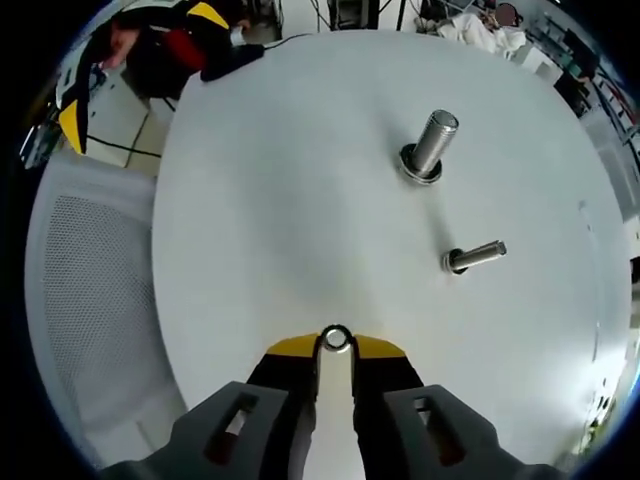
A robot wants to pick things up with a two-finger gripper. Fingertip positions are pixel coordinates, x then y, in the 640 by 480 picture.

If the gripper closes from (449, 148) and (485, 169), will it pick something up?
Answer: No

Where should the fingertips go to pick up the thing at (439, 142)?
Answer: [[404, 133], [455, 164]]

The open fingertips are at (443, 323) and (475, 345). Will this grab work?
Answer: No

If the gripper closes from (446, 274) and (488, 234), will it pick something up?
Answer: Yes

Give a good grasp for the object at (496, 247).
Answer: [[465, 234], [477, 280]]

